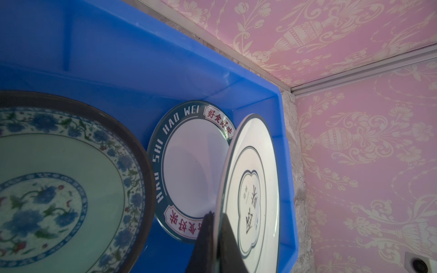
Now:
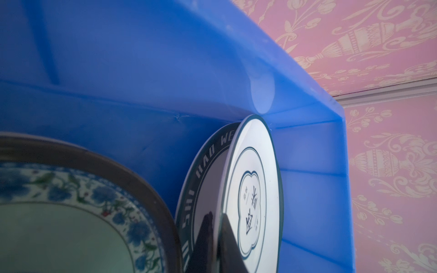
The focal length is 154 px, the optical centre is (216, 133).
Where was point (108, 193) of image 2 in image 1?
[104, 135]
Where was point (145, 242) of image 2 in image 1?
[130, 170]
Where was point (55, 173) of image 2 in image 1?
[72, 118]
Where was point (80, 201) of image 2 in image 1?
[87, 139]
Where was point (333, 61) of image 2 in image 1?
[286, 53]
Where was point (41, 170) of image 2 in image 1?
[64, 116]
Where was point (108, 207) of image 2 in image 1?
[104, 145]
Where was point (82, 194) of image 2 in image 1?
[87, 134]
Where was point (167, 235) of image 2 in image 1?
[144, 166]
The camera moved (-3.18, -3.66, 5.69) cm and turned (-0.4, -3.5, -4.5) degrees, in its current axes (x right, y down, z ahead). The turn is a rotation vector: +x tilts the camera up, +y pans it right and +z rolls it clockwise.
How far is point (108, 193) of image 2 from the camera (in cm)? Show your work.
In image 1: (104, 135)
Lens distortion: small, but non-square pixels can throw off triangulation
Depth ≈ 8.2 cm
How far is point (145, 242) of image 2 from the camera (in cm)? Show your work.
In image 1: (130, 170)
Lens distortion: small, but non-square pixels can throw off triangulation
Depth ≈ 9.3 cm
